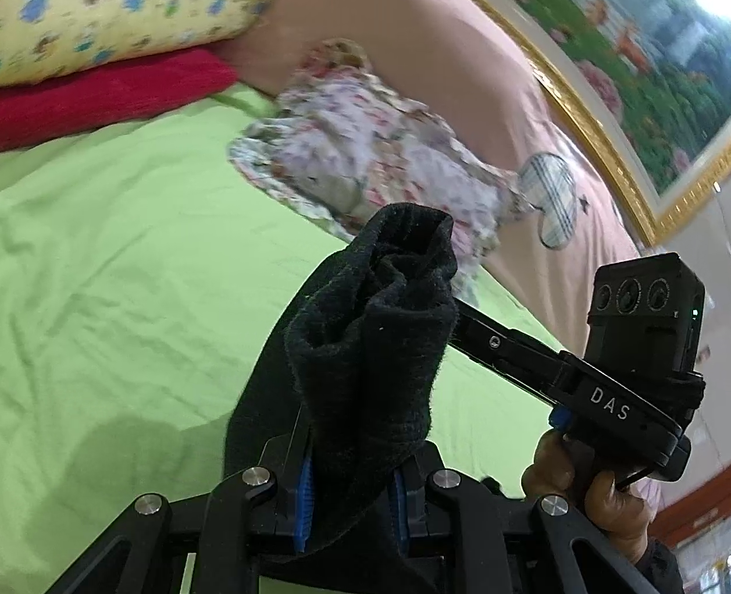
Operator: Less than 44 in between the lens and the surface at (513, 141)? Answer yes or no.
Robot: Yes.
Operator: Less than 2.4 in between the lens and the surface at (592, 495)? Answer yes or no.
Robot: No.
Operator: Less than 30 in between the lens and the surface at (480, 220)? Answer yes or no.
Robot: Yes.
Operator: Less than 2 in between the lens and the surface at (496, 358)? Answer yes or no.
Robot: No.
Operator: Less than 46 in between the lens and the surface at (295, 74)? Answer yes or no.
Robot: Yes.
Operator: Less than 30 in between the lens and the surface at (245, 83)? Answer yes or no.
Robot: Yes.
